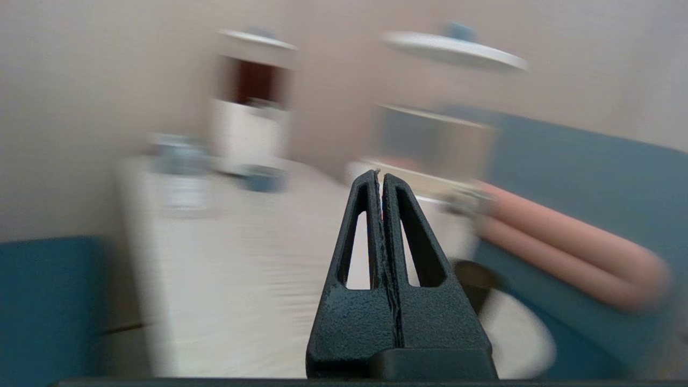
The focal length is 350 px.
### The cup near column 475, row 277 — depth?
0.50 metres

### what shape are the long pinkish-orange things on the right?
long rounded cylinders

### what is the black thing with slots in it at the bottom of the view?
gripper fingers

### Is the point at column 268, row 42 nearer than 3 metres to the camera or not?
yes

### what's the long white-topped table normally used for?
it's used for putting things on.

